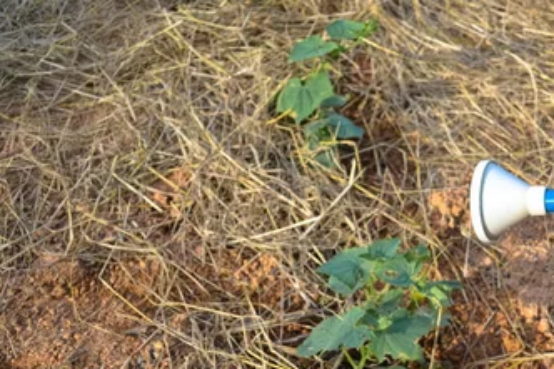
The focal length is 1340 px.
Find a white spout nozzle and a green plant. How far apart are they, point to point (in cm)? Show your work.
White spout nozzle: pixel (501, 201), depth ~ 137.6 cm
Green plant: pixel (381, 318), depth ~ 146.3 cm
Offset across the image ~ 18.3 cm
Depth offset = 146.3 - 137.6 = 8.7 cm
Total distance = sqrt(offset across the image**2 + depth offset**2) = sqrt(18.3**2 + 8.7**2) = 20.3 cm
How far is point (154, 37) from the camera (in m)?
1.948
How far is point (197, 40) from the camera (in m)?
1.964
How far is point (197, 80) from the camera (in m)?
1.887
